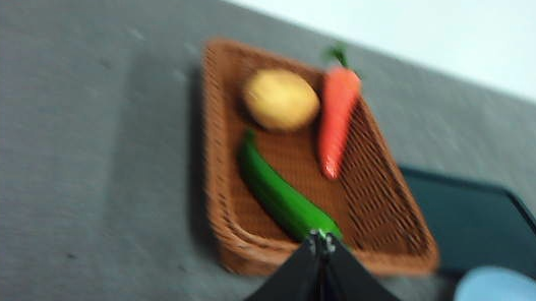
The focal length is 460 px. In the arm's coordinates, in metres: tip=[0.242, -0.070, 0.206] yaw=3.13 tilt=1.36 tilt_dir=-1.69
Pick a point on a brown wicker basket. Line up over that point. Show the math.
Brown wicker basket: pixel (220, 234)
Spot straight below the gripper: below the image
Gap right in the image: about -0.011 m
Gap up in the image: about 0.125 m
Image right, in the arm's axes = (cos(yaw), sin(yaw)) = (cos(3.13), sin(3.13)) = (-1.000, 0.012)
Image up, in the arm's axes = (-sin(yaw), cos(yaw)) = (-0.012, -1.000)
Move = gap right * image right + gap up * image up = -0.011 * (-1.000, 0.012) + 0.125 * (-0.012, -1.000) = (0.009, -0.125) m
New position = tip + move = (0.242, -0.070) + (0.009, -0.125) = (0.251, -0.195) m
Length of the move = sqrt(0.009^2 + (-0.125)^2) = 0.125 m
Lined up before the move (within 0.02 m)? 0.125 >= 0.02, so no
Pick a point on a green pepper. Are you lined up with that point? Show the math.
Green pepper: pixel (281, 194)
Spot straight below the gripper: below the image
Gap right in the image: about 0.033 m
Gap up in the image: about 0.209 m
Image right, in the arm's axes = (cos(yaw), sin(yaw)) = (cos(3.13), sin(3.13)) = (-1.000, 0.012)
Image up, in the arm's axes = (-sin(yaw), cos(yaw)) = (-0.012, -1.000)
Move = gap right * image right + gap up * image up = 0.033 * (-1.000, 0.012) + 0.209 * (-0.012, -1.000) = (-0.036, -0.209) m
New position = tip + move = (0.242, -0.070) + (-0.036, -0.209) = (0.206, -0.279) m
Length of the move = sqrt((-0.036)^2 + (-0.209)^2) = 0.212 m
Lined up (within 0.02 m)? 0.212 >= 0.02, so no
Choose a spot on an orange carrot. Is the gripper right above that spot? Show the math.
Orange carrot: pixel (338, 118)
Spot straight below the gripper: below the image
Gap right in the image: about 0.082 m
Gap up in the image: about 0.345 m
Image right, in the arm's axes = (cos(yaw), sin(yaw)) = (cos(3.13), sin(3.13)) = (-1.000, 0.012)
Image up, in the arm's axes = (-sin(yaw), cos(yaw)) = (-0.012, -1.000)
Move = gap right * image right + gap up * image up = 0.082 * (-1.000, 0.012) + 0.345 * (-0.012, -1.000) = (-0.086, -0.344) m
New position = tip + move = (0.242, -0.070) + (-0.086, -0.344) = (0.156, -0.414) m
Length of the move = sqrt((-0.086)^2 + (-0.344)^2) = 0.355 m
Lined up (within 0.02 m)? 0.355 >= 0.02, so no
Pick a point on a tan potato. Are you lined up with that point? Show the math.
Tan potato: pixel (279, 101)
Spot straight below the gripper: below the image
Gap right in the image: about 0.012 m
Gap up in the image: about 0.317 m
Image right, in the arm's axes = (cos(yaw), sin(yaw)) = (cos(3.13), sin(3.13)) = (-1.000, 0.012)
Image up, in the arm's axes = (-sin(yaw), cos(yaw)) = (-0.012, -1.000)
Move = gap right * image right + gap up * image up = 0.012 * (-1.000, 0.012) + 0.317 * (-0.012, -1.000) = (-0.016, -0.317) m
New position = tip + move = (0.242, -0.070) + (-0.016, -0.317) = (0.226, -0.387) m
Length of the move = sqrt((-0.016)^2 + (-0.317)^2) = 0.317 m
Lined up (within 0.02 m)? 0.317 >= 0.02, so no
